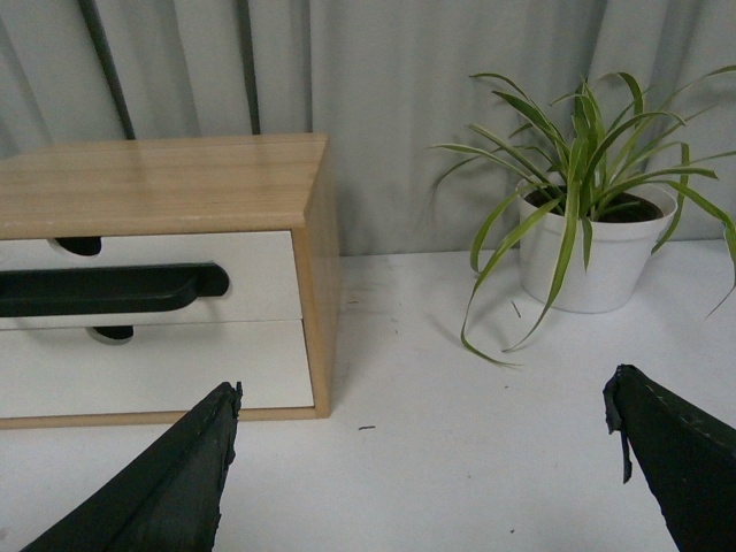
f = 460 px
Q: Measured horizontally, which side edge of the photo is a longer distance from the handle: right or left?
A: right
Q: Which way does the drawer at x=58, y=373 travel if it's shoved inward, toward the photo's middle, right or left?
A: right
Q: Pulling the handle to centre it in the picture: is the trailing edge its right or left side?
A: left
Q: Moving the drawer at x=58, y=373 which way, left or right, would make it less off-centre in the picture?
A: right
